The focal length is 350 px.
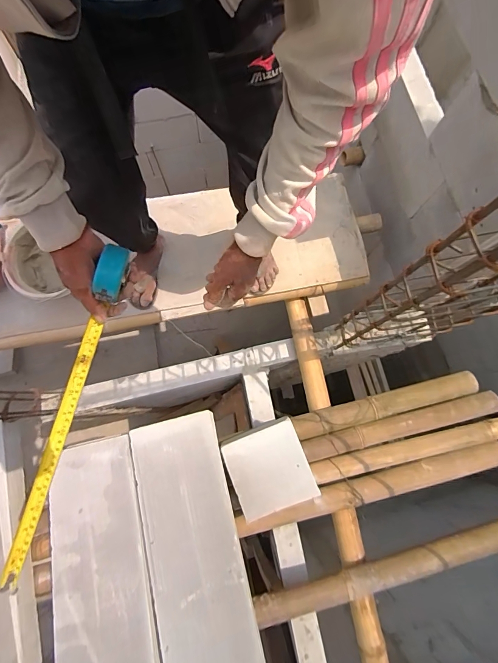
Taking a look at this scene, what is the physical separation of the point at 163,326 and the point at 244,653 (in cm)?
236.3

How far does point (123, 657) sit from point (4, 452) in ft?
1.80

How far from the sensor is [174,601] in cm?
79.3

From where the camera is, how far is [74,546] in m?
0.82

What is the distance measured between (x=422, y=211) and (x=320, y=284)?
36.8cm

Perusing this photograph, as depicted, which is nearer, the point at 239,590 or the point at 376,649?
the point at 239,590

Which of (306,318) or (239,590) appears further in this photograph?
(306,318)

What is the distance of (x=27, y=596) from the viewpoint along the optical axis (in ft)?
2.95

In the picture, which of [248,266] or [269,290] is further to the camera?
[269,290]

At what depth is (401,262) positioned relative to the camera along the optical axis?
46.28 inches

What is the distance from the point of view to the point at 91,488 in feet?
2.76

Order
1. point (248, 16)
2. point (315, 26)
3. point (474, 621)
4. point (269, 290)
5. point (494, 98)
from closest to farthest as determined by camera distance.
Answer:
point (315, 26) < point (248, 16) < point (494, 98) < point (269, 290) < point (474, 621)

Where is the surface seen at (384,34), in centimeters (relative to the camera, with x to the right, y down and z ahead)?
(10.0, -21.9, 24.0)

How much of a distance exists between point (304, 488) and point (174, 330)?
86.07 inches

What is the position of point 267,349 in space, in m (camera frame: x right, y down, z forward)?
(0.066, 0.056, 1.208)

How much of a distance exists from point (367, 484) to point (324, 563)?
149.9cm

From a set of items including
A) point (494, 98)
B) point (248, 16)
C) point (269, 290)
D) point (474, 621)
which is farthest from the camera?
point (474, 621)

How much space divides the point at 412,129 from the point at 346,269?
0.44 metres

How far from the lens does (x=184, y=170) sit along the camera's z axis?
1.99m

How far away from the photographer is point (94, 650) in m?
0.76

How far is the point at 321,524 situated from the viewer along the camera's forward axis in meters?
2.34

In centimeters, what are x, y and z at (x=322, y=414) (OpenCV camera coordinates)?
(21.8, 24.1, 104.4)

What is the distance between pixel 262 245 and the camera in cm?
46.5
